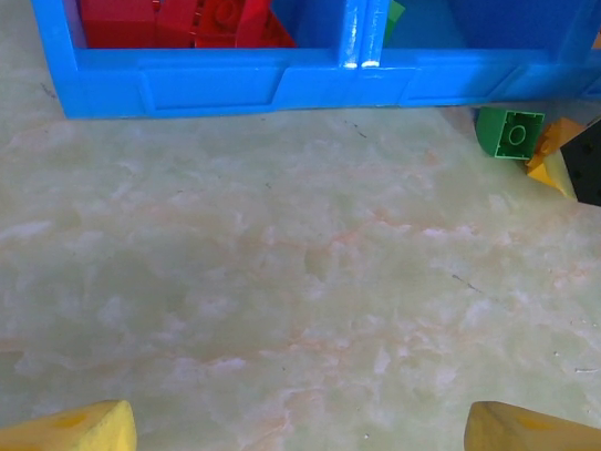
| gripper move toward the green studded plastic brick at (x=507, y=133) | right 0.141 m, then up 0.003 m, then forward 0.236 m |
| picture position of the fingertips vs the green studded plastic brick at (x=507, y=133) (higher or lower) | lower |
